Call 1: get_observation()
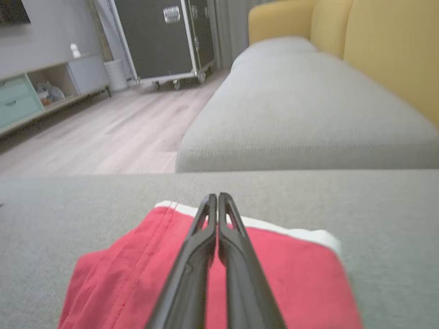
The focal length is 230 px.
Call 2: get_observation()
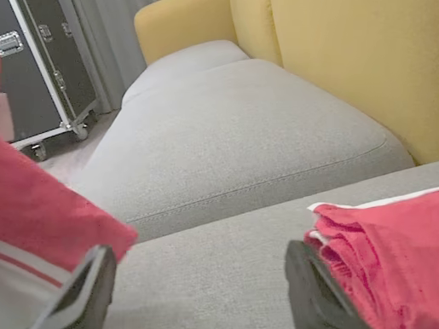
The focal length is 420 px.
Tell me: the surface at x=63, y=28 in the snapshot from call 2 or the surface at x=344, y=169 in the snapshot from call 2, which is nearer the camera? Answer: the surface at x=344, y=169 in the snapshot from call 2
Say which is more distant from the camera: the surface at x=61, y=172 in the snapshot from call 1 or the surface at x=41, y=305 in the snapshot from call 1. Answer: the surface at x=61, y=172 in the snapshot from call 1
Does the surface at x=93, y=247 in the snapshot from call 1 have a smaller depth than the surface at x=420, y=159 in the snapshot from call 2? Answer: yes
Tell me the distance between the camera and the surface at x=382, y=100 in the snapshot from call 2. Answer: 70 cm
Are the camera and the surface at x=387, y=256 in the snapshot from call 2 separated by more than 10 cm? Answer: yes
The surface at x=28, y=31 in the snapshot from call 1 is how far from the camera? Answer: 217 cm
